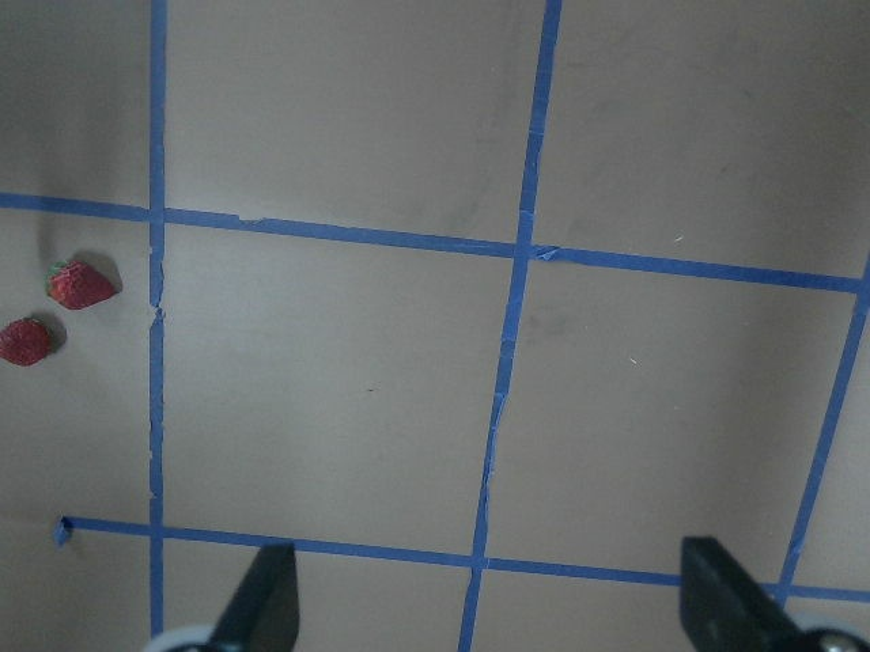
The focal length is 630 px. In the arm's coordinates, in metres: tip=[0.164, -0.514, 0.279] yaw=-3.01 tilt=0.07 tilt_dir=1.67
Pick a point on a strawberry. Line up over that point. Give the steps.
Strawberry: pixel (76, 285)
Spot straight below the gripper: (459, 340)
Error right in the image: about -0.242 m
Error up in the image: about 0.047 m
Image right, in the arm's axes = (cos(yaw), sin(yaw)) = (cos(-3.01), sin(-3.01)) = (-0.991, -0.131)
Image up, in the arm's axes = (-sin(yaw), cos(yaw)) = (0.131, -0.991)
Move = error right * image right + error up * image up = -0.242 * (-0.991, -0.131) + 0.047 * (0.131, -0.991) = (0.246, -0.015) m
Goal = tip + move = (0.164, -0.514) + (0.246, -0.015) = (0.410, -0.529) m
Distance to move = sqrt(0.246^2 + (-0.015)^2) = 0.246 m
Already lined up (within 0.02 m)? 0.246 >= 0.02, so no
